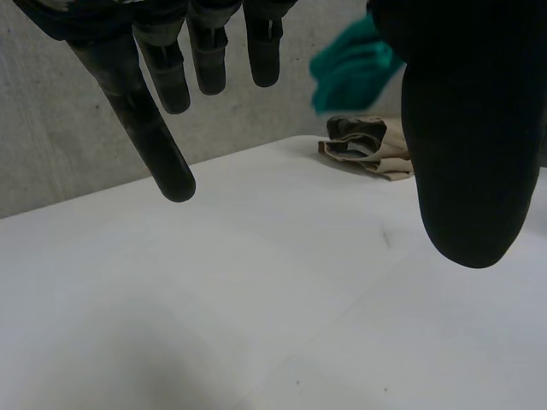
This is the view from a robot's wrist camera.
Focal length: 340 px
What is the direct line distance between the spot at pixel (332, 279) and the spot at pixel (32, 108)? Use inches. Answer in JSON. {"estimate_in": 21.6}
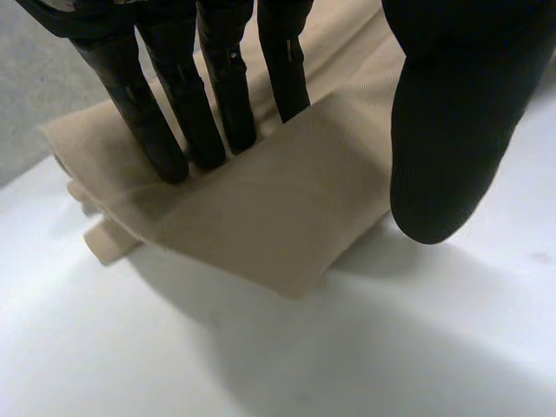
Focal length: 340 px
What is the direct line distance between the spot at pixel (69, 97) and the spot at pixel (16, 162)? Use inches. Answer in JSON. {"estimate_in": 4.9}
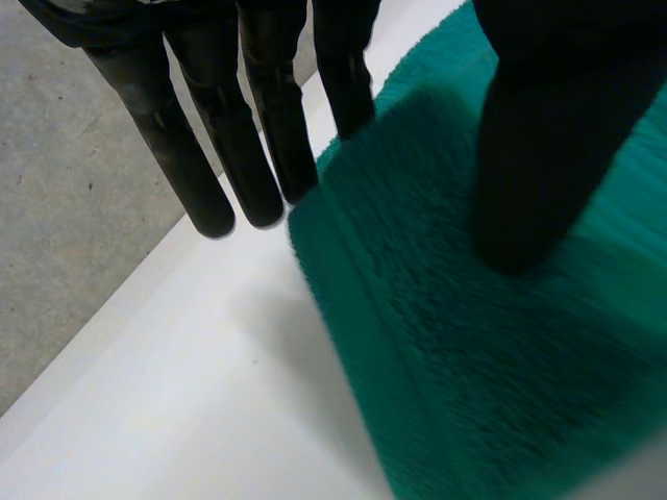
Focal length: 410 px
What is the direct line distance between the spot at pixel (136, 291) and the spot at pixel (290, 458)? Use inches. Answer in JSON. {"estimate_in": 13.7}
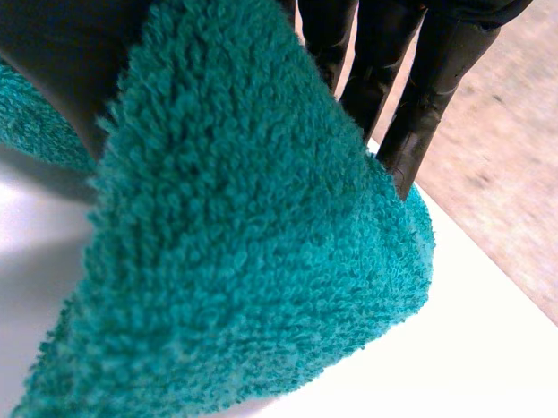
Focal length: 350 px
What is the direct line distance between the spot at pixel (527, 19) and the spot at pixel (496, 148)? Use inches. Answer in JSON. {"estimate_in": 7.0}
